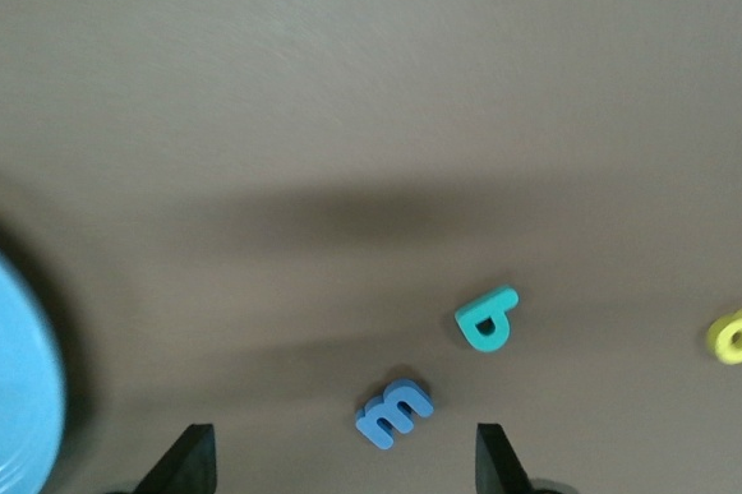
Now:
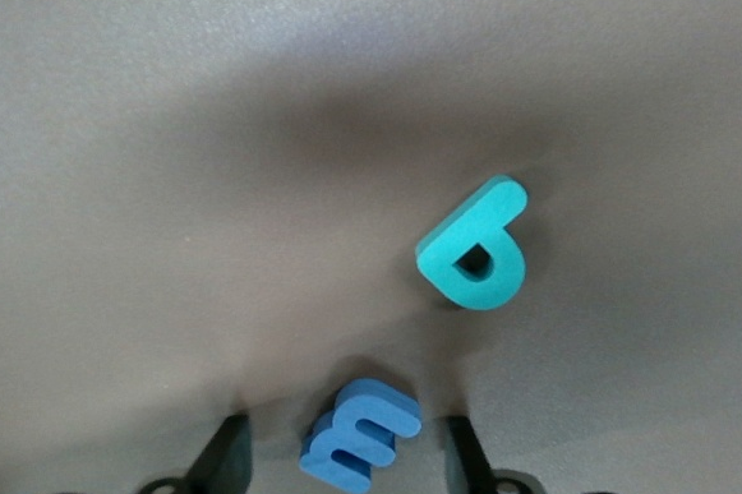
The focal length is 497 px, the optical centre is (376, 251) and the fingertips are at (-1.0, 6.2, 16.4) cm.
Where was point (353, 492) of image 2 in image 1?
[381, 447]
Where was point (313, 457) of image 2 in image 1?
[366, 420]
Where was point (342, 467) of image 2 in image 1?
[380, 430]
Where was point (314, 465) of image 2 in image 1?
[365, 425]
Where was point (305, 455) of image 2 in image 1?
[362, 418]
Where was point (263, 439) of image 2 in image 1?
[334, 406]
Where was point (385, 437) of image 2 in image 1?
[410, 414]
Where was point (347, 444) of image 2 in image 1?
[388, 415]
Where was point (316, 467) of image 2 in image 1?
[365, 427]
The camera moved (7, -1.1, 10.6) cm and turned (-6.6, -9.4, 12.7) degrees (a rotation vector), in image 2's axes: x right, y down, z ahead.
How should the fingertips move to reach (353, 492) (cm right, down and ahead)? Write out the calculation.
In image 1: (381, 447)
Lens distortion: small
Corrected for the turn = (381, 447) rotated by (6.6, 9.4, -12.7) degrees = (498, 373)
Disparity in x = 498 - 353 = 145 px
Pixels from centre = 498 - 376 = 122 px
Depth = (focal length · move right - pixels from centre · move ahead) / disparity = (497 · 7 - 122 · 10.6) / 145 = (3479 - 1293.2) / 145 = 2185.8 / 145 = 15.1 cm
Right of the camera = (x - centre x) · depth / focal length = (353 - 376) · 15.1 / 497 = -0.7 cm
Down from the camera = (y - centre y) · depth / focal length = (492 - 251) · 15.1 / 497 = 7.3 cm
Offset = (right, down, depth) - fingertips = (-0.7, 7.3, 15.1) - (-1.0, 6.2, 16.4) = (0.3, 1.1, -1.3) cm
Would closing now pinch that exact spot? maybe
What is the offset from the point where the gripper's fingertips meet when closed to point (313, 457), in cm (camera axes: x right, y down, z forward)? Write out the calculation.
In image 1: (366, 420)
Lens distortion: small
Corrected for the turn = (366, 420) rotated by (6.6, 9.4, -12.7) degrees = (477, 350)
Disparity in x = 477 - 313 = 164 px
Pixels from centre = 477 - 376 = 101 px
Depth = (focal length · move right - pixels from centre · move ahead) / disparity = (497 · 7 - 101 · 10.6) / 164 = (3479 - 1070.6) / 164 = 2408.4 / 164 = 14.7 cm
Right of the camera = (x - centre x) · depth / focal length = (313 - 376) · 14.7 / 497 = -1.9 cm
Down from the camera = (y - centre y) · depth / focal length = (457 - 251) · 14.7 / 497 = 6.1 cm
Offset = (right, down, depth) - fingertips = (-1.9, 6.1, 14.7) - (-1.0, 6.2, 16.4) = (-0.9, -0.1, -1.7) cm
Would closing now pinch that exact spot? yes
